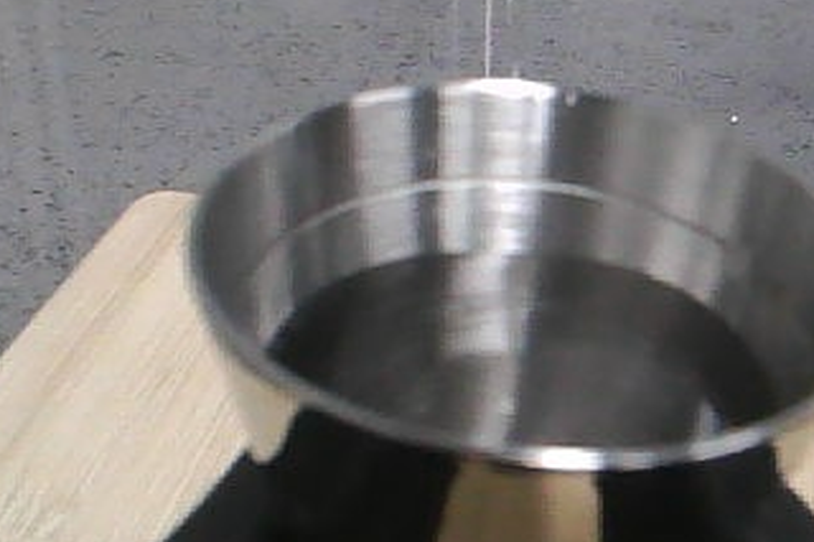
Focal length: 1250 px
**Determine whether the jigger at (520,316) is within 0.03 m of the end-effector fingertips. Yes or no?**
Yes

